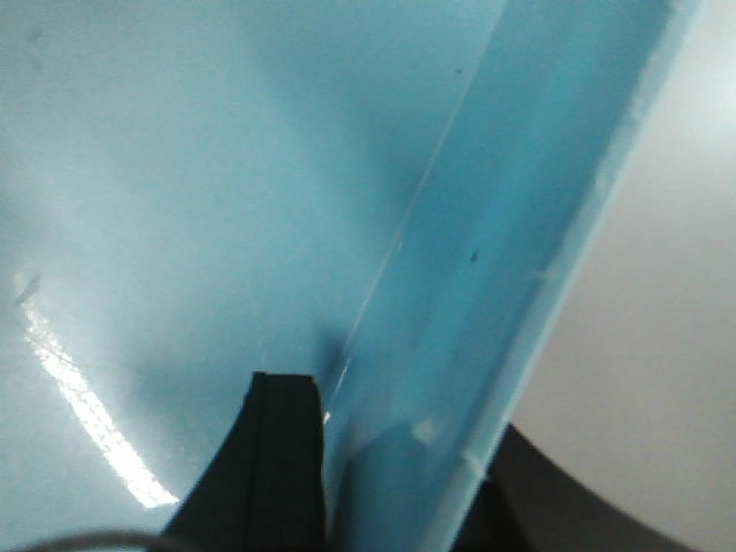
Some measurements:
Which sits in front relative to the camera, pixel 438,485 or pixel 275,151?
Pixel 438,485.

Which sits in front relative to the camera, pixel 61,148 or pixel 505,200?
Pixel 505,200.

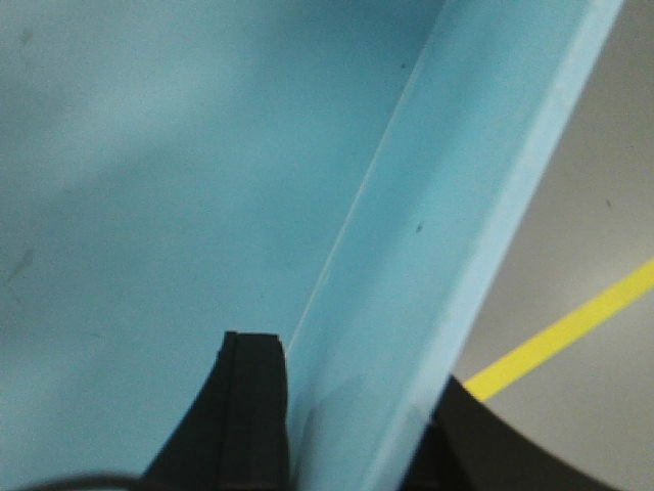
Which sits in front relative to the camera, pixel 451,286 or the light blue box at 438,204?
Pixel 451,286.

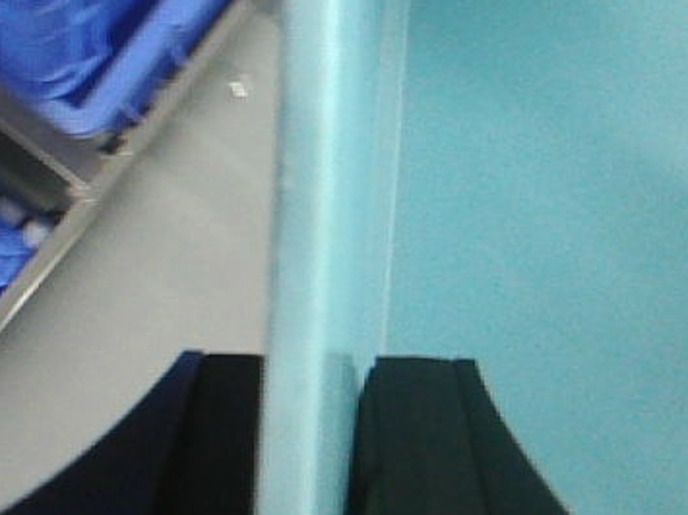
Which sits in front relative to the camera, pixel 314,446 or pixel 421,291?
Pixel 314,446.

